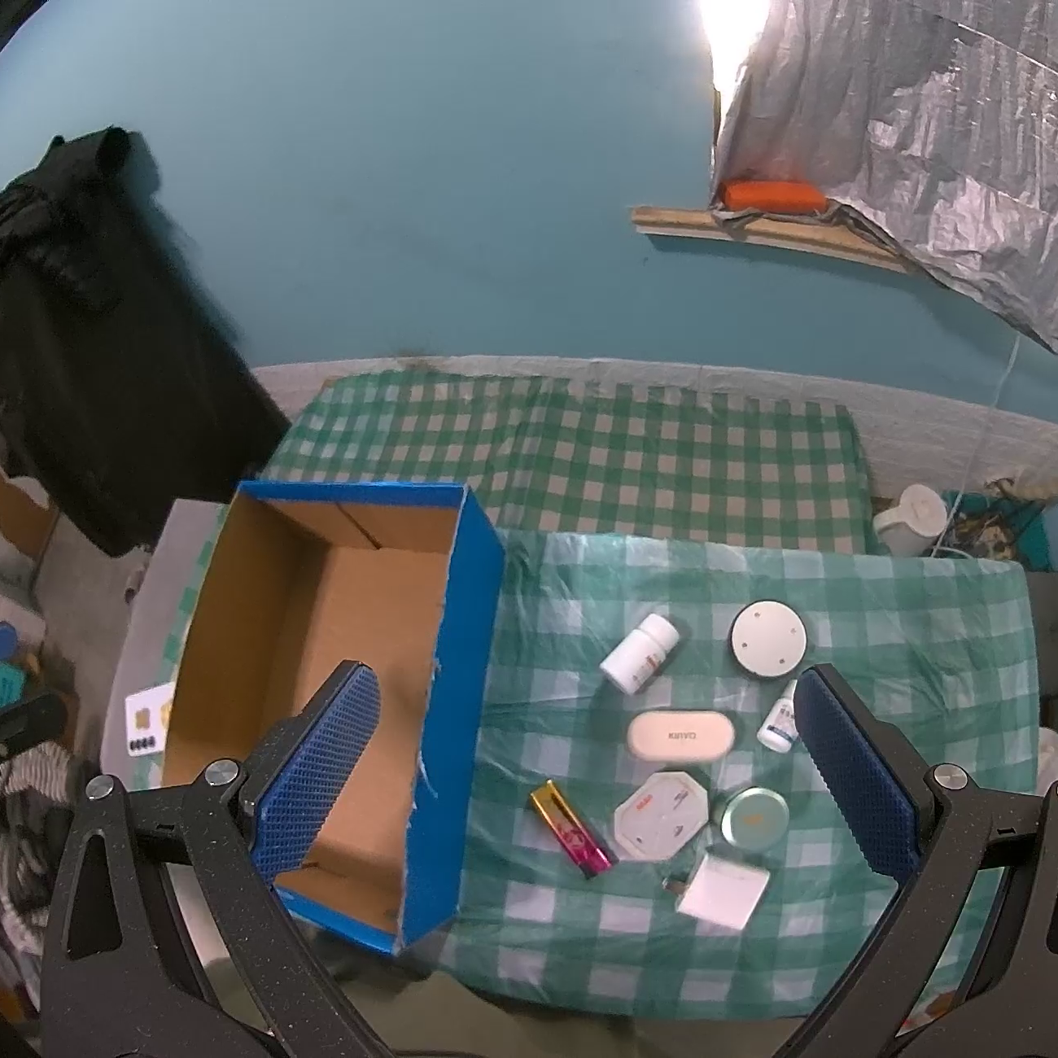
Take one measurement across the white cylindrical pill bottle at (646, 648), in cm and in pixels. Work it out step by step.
Physical size: about 6.2 cm
Edges: (612, 684), (672, 622)
Apparent size = sqrt((672 - 612)^2 + (684 - 622)^2) = 86 px
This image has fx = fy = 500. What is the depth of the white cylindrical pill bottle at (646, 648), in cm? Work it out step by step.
Distance = focal length * physical size / apparent size = 500 * 6.2 / 86 = 36.0 cm
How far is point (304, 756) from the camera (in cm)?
7.5
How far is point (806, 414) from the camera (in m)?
0.859
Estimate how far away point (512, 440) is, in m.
0.892
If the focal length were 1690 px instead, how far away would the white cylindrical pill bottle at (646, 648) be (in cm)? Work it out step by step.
Distance = focal length * physical size / apparent size = 1690 * 6.2 / 86 = 121.8 cm
